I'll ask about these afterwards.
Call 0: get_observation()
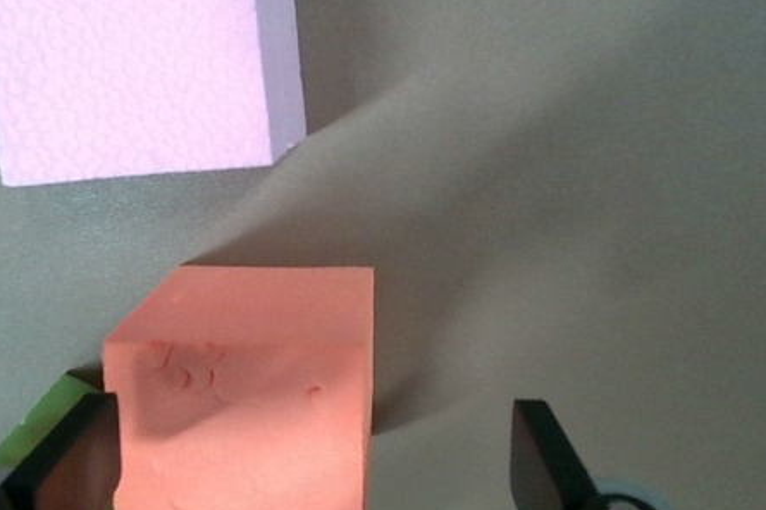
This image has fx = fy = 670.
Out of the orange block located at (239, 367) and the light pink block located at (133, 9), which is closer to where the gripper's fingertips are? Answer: the orange block
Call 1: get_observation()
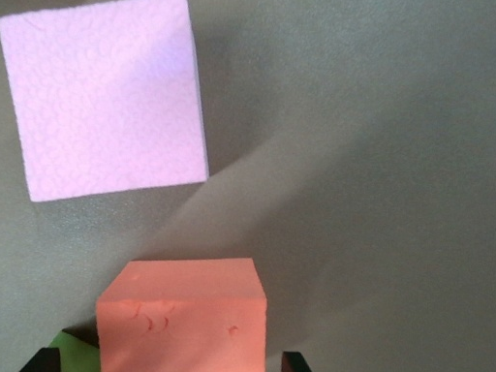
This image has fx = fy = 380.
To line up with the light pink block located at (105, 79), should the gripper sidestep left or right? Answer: left
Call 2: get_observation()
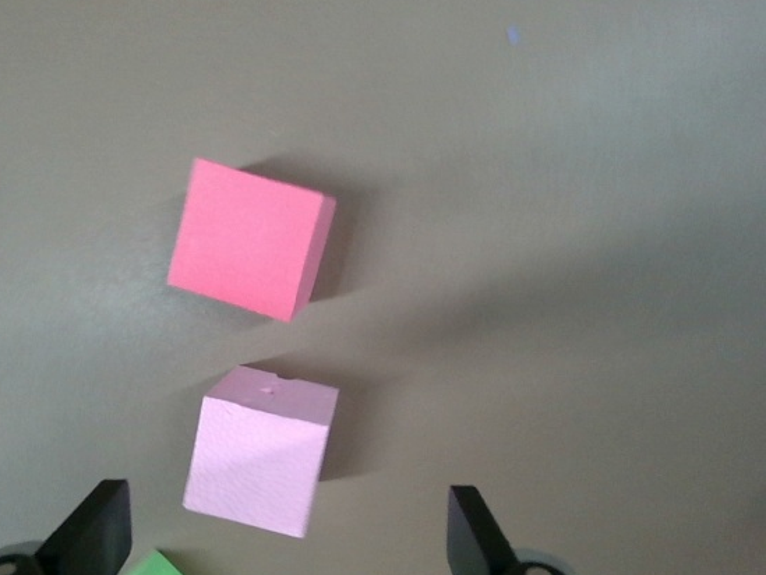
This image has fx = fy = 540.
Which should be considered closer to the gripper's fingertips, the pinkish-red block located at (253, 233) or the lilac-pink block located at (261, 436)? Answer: the lilac-pink block
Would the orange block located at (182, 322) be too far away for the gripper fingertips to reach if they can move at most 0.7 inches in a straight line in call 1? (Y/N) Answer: Y
